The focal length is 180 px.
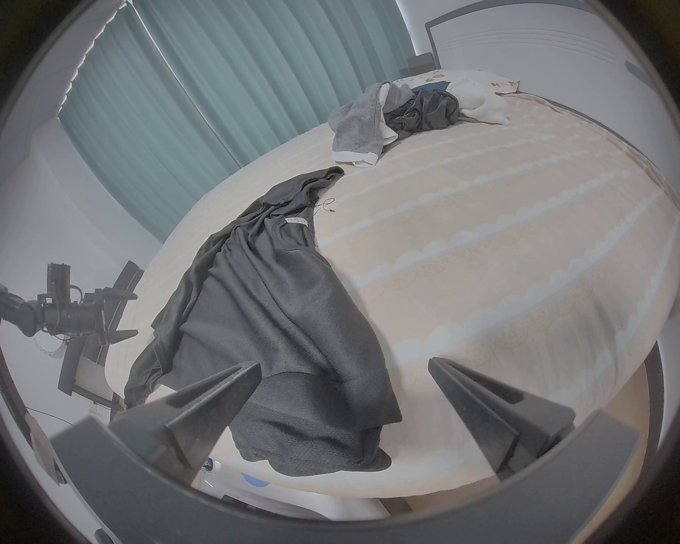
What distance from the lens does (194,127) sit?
40.30 inches

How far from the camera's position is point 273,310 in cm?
18.1

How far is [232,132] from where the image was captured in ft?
3.793

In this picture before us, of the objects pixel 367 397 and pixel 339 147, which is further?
pixel 339 147

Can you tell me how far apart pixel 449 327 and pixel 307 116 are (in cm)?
166.3

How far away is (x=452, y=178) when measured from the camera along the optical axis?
0.678 ft

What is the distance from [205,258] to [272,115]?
1462 mm

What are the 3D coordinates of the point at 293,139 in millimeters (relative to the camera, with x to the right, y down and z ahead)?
(-283, -817, 966)

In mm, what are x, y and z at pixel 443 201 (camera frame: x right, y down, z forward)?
(122, -81, 188)

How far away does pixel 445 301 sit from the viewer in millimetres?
128

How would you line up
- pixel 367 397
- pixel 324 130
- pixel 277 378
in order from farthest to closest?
pixel 324 130 > pixel 277 378 > pixel 367 397

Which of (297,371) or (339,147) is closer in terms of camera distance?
(297,371)

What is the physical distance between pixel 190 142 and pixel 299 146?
4.404 feet

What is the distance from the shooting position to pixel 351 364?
4.54 inches

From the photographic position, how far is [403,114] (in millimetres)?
319

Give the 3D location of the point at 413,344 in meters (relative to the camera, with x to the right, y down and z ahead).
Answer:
(0.053, 0.052, 0.120)

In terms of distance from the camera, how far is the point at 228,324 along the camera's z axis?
0.641ft

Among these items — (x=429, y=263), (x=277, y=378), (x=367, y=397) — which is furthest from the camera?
(x=429, y=263)

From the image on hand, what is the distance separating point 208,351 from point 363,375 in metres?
0.194

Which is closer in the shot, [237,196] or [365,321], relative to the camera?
[365,321]

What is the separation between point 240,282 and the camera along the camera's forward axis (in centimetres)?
23.5

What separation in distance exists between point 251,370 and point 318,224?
21.0 cm

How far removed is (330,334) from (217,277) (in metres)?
0.248
